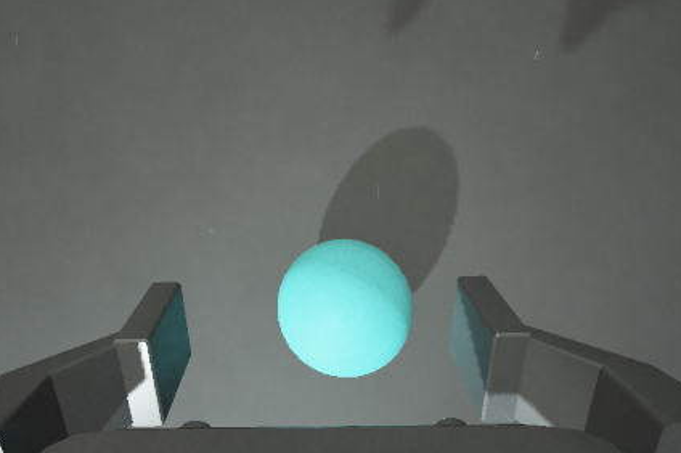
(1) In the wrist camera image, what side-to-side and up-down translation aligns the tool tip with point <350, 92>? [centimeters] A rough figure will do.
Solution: right by 2, then up by 5
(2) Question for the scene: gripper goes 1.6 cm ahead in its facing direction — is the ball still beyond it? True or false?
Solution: true
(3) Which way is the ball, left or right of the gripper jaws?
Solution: right
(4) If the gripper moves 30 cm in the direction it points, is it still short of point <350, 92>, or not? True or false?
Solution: false
